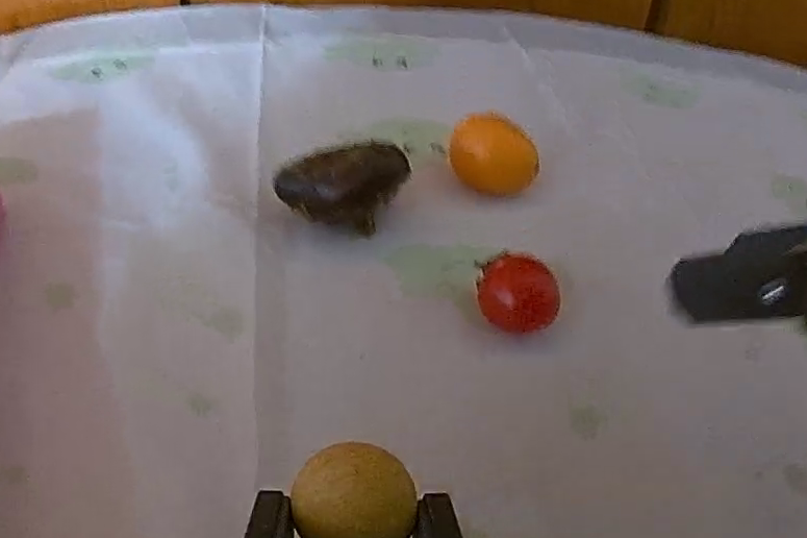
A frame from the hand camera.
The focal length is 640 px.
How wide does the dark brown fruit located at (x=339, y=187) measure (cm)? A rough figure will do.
4
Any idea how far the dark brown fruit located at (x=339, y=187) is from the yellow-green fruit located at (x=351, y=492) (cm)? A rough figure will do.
14
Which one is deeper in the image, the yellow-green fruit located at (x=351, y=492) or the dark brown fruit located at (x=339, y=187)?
dark brown fruit
